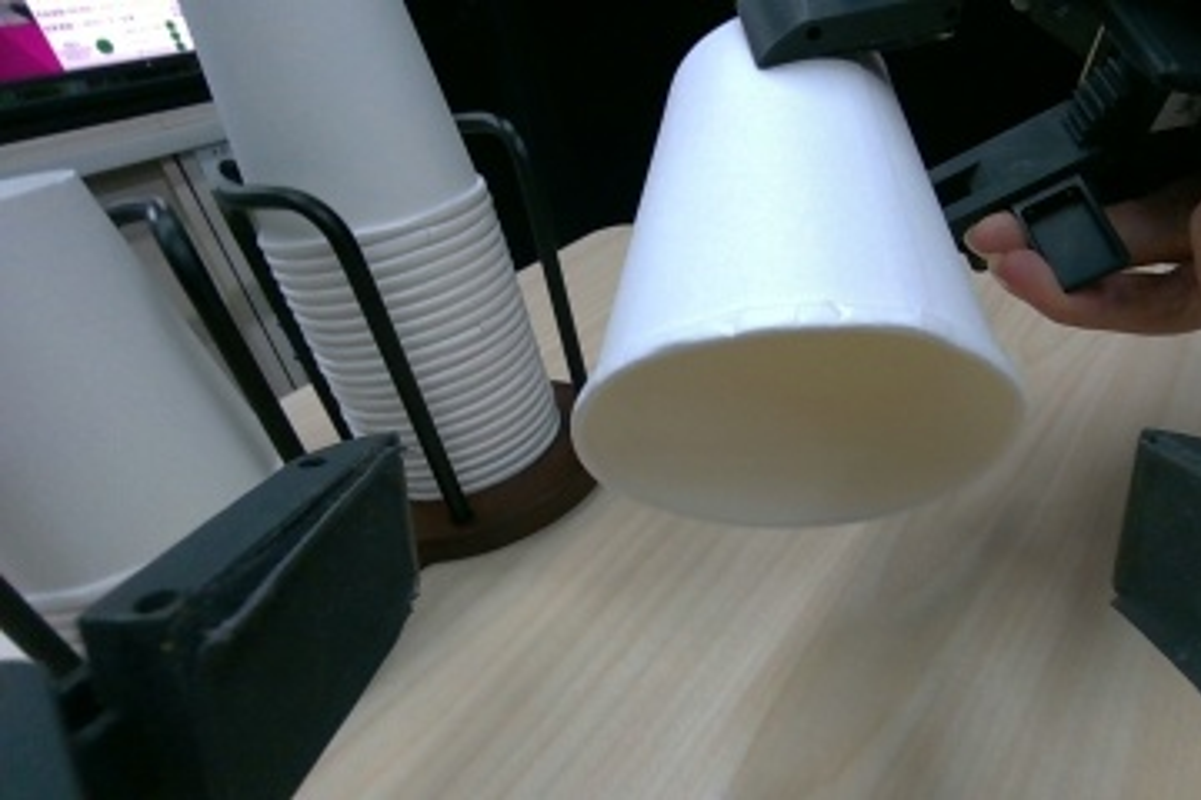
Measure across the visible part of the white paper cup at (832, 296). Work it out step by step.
Physical size ≈ 9.1 cm
Endpoints: (764, 526), (893, 95)
Apparent size = √((893 - 764)² + (526 - 95)²) = 450 px
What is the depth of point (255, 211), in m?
0.215
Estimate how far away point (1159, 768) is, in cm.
15.4
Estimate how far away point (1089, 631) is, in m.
0.186
